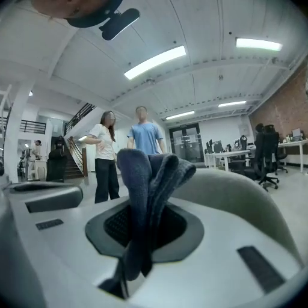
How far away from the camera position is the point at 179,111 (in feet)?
12.40

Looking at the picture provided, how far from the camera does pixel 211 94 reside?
2.76 meters

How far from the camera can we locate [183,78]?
2.06m

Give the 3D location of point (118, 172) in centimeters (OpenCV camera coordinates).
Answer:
(-150.3, 82.5, 368.8)

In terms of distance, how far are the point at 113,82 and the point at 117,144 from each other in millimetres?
2778

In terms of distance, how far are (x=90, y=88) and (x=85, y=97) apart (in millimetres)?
324

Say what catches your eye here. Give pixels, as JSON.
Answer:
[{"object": "cloth", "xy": [147, 180]}]

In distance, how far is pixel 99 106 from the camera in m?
2.38

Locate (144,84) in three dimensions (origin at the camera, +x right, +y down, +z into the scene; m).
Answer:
(-0.224, -1.879, 2.082)

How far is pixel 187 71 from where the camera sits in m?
1.61

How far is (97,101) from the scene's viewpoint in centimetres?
225.5

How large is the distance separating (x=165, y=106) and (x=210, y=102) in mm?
1936

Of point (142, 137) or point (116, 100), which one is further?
point (116, 100)

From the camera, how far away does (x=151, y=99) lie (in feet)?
9.53

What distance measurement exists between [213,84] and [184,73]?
1.36 meters

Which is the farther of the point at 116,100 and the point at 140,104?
the point at 140,104

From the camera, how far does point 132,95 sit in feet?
7.60

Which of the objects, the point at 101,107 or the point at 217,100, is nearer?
the point at 101,107
